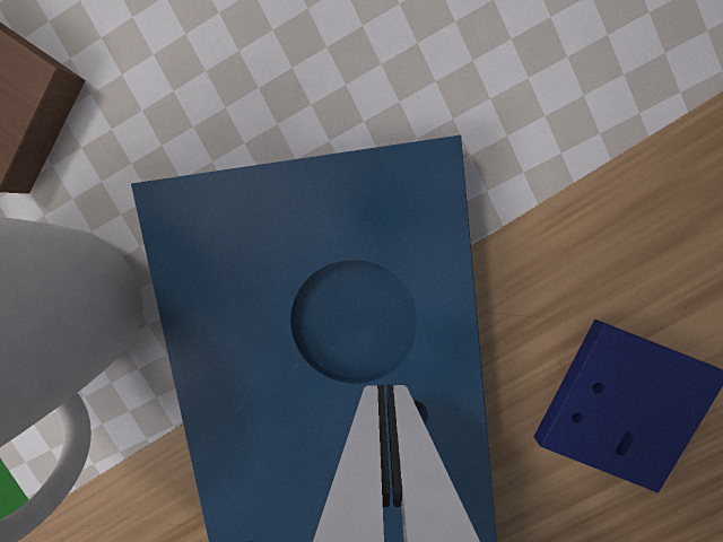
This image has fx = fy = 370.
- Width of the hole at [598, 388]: 0.5 centimetres
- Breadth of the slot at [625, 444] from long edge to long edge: 0.5 centimetres
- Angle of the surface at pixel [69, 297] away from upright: 5°
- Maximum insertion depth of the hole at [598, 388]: 0.5 centimetres
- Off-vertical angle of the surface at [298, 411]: 90°
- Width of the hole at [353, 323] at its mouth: 5.4 centimetres
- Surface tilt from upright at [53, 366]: 3°
